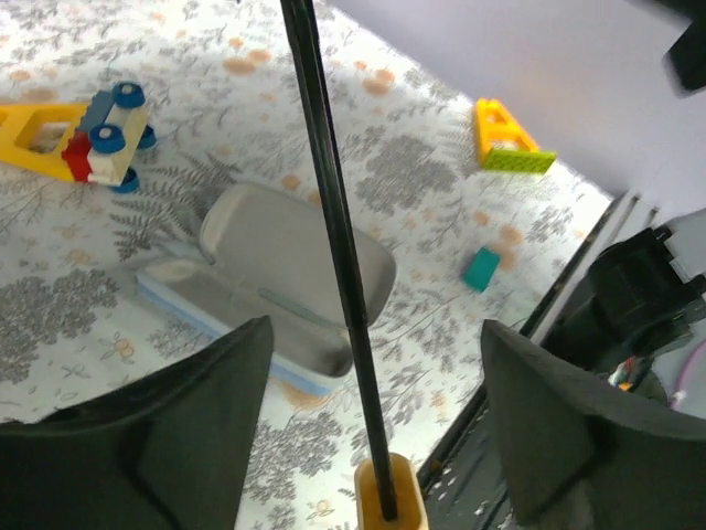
Q: How far to the left or right of where the gripper is pointing is the floral cloth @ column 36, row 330? Tell me briefly.
A: About 0.255 m left, I think.
Q: Along the gripper's pointing direction, how far is the fingertip plane from the floral cloth? Answer in a sentence.
A: The floral cloth is 0.108 m ahead.
